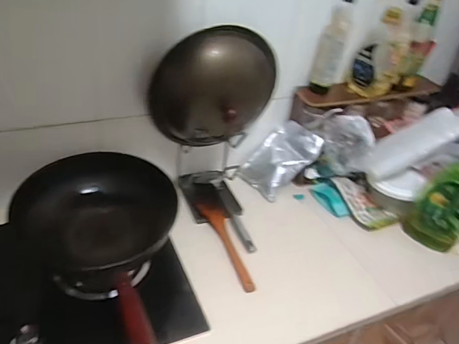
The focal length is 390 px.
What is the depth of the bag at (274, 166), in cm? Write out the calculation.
Edge pixels: (308, 130), (254, 188)
Actual size ≈ 23.1 cm
Apparent size = √((308 - 254)² + (188 - 130)²) = 79 px
Distance from the camera = focal length · actual size / apparent size = 390 · 23.1 / 79 = 114.0 cm
